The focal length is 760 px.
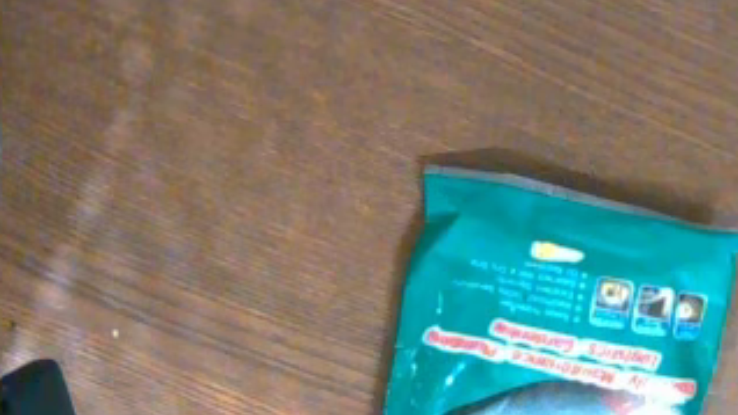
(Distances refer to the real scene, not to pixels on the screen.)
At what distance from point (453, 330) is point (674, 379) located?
93mm

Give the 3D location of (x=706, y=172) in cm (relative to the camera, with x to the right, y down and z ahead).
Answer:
(15.5, -1.6, 33.0)

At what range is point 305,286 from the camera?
0.341 m

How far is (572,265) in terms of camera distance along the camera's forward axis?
310 mm

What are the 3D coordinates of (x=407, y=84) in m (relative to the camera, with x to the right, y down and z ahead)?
(0.018, -0.056, 0.338)

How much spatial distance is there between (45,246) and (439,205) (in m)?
0.173

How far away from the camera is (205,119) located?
34.3 centimetres

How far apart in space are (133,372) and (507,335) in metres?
0.162

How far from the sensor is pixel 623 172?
33.2 cm

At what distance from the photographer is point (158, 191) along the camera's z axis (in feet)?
1.130

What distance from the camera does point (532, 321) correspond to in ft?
1.031

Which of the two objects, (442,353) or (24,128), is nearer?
(442,353)

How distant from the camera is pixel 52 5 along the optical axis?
34.6 cm

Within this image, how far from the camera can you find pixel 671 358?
0.308m

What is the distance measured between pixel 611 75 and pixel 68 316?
10.35 inches

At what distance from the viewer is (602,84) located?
332 mm

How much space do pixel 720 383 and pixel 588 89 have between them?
0.476ft

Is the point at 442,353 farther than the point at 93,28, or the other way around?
the point at 93,28

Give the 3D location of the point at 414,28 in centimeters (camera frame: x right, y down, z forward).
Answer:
(2.1, -8.1, 33.7)

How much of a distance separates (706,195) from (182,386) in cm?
24.7
